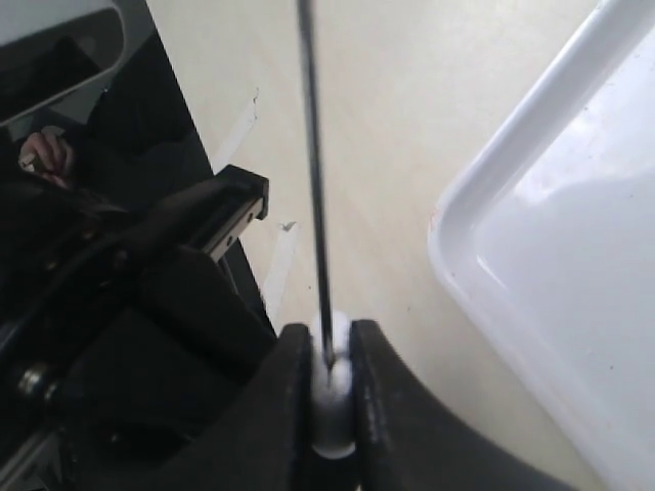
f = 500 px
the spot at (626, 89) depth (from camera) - 18.7 cm
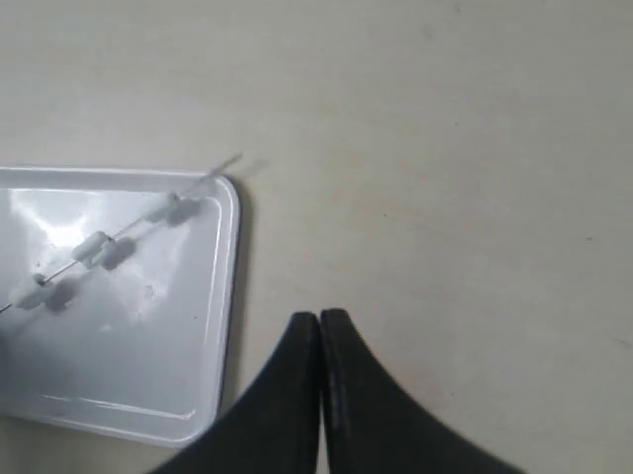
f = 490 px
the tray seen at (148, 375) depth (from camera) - 35.8 cm
